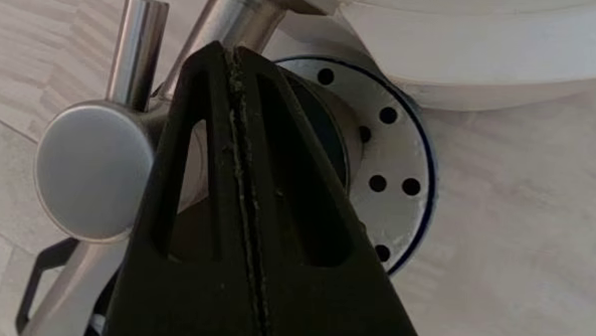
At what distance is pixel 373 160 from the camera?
0.322 meters

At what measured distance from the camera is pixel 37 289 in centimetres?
105.2

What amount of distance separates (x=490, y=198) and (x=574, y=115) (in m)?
0.057

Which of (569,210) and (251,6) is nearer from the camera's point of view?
(251,6)

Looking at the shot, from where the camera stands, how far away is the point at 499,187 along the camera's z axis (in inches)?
14.01

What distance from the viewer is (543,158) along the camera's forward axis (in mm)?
350

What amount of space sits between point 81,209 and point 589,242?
29.1cm

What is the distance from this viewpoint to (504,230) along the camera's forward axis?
0.357 metres

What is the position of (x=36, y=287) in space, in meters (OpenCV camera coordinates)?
(-0.443, 0.205, 1.055)

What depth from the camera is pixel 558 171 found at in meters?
0.349

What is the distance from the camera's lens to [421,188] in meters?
0.321

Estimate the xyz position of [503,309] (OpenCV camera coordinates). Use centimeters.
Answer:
(10.0, 7.0, 36.1)

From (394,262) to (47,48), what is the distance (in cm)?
26.3

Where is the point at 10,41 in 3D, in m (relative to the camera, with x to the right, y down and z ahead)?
(-0.202, -0.088, 0.420)

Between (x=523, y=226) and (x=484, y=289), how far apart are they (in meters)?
0.037

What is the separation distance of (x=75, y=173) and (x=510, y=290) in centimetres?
28.4

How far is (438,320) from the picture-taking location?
1.212 feet

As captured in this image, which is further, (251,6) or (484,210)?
(484,210)

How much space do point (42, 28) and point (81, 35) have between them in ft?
0.107

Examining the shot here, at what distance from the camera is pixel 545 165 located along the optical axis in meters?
0.350
